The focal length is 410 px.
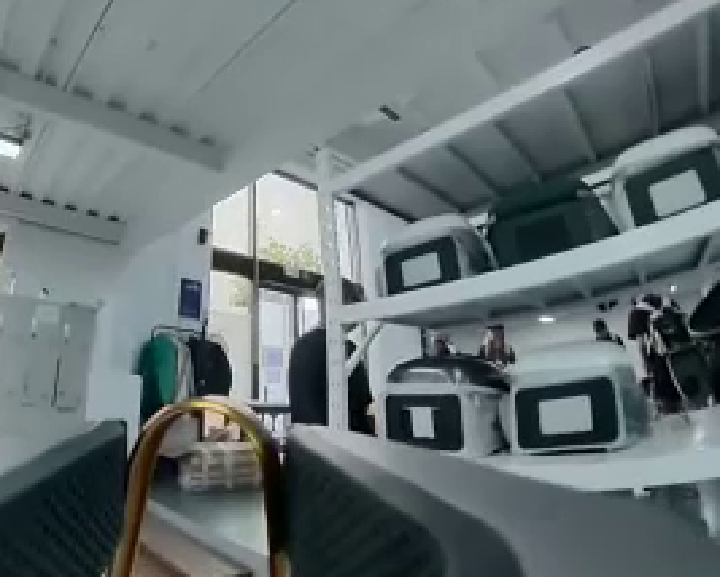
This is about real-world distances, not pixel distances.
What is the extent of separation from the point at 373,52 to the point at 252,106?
31.02 inches

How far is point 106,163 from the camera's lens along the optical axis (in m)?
2.478

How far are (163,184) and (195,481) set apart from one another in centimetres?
236.7

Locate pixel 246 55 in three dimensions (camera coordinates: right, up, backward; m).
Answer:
(-0.515, 1.192, -1.814)

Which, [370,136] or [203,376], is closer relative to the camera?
[203,376]

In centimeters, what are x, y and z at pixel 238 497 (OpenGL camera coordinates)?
(-87.5, -172.9, -310.9)

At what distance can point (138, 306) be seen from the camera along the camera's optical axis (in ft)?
11.375

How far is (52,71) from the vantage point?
1524 mm

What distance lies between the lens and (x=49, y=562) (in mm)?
62

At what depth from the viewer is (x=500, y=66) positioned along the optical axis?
13.609 feet

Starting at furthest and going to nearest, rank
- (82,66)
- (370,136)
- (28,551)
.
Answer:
(370,136) → (82,66) → (28,551)

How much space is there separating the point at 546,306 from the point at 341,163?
462.6 centimetres

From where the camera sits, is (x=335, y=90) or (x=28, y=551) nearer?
(x=28, y=551)

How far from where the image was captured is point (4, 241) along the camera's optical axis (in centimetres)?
256.3

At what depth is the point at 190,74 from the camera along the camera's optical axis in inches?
72.46

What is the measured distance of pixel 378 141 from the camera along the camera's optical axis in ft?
17.237

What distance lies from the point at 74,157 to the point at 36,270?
46.71 inches

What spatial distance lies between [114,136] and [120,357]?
2.147m

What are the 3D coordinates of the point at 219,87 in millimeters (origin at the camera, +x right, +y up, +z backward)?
(-730, 1127, -2000)

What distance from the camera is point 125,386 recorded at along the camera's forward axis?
2969 mm

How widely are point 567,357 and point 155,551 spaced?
7.607 ft

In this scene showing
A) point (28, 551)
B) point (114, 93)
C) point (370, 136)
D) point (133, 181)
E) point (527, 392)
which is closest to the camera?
point (28, 551)
